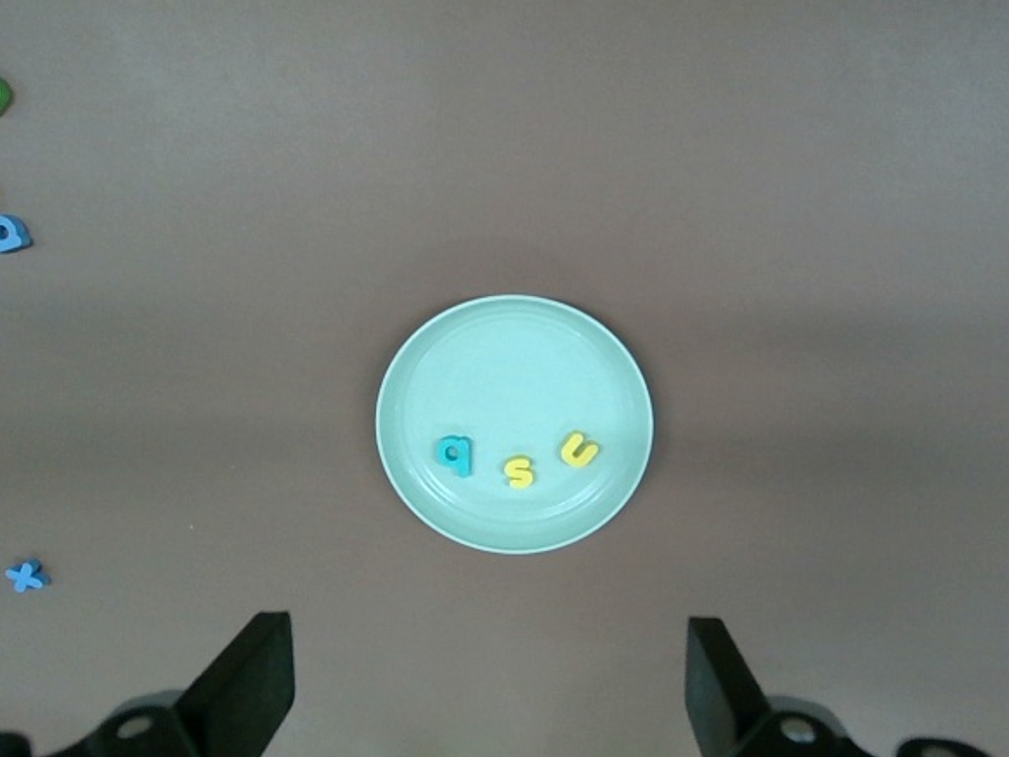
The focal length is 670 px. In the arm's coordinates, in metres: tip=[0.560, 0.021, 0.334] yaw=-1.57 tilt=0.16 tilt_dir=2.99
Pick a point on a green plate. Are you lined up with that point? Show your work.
Green plate: at (500, 369)
Where the gripper would land: (530, 344)
Gap right in the picture ≈ -0.022 m
Gap up in the picture ≈ -0.019 m
Picture right, in the arm's axes = (cos(yaw), sin(yaw)) = (cos(-1.57), sin(-1.57)) = (0.001, -1.000)
Picture up, in the arm's axes = (-sin(yaw), cos(yaw)) = (1.000, 0.001)
Move = gap right × picture right + gap up × picture up = -0.022 × (0.001, -1.000) + (-0.019) × (1.000, 0.001) = (-0.019, 0.022) m
Goal = tip + move = (0.560, 0.021) + (-0.019, 0.022) = (0.541, 0.043) m
Length of the move = √((-0.019)² + 0.022²) = 0.029 m
Lined up (within 0.02 m)? 0.029 ≥ 0.02, so no
